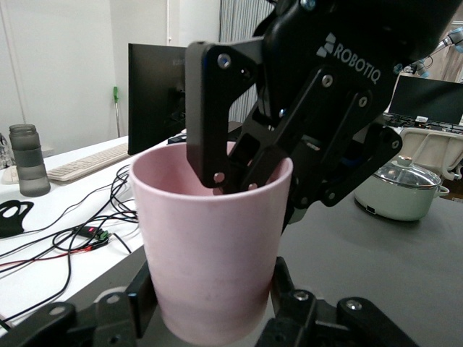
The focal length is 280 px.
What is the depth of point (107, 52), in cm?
236.5
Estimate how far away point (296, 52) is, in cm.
12.4
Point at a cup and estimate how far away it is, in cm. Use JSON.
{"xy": [213, 238], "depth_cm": 9.2}
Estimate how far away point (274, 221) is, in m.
0.103
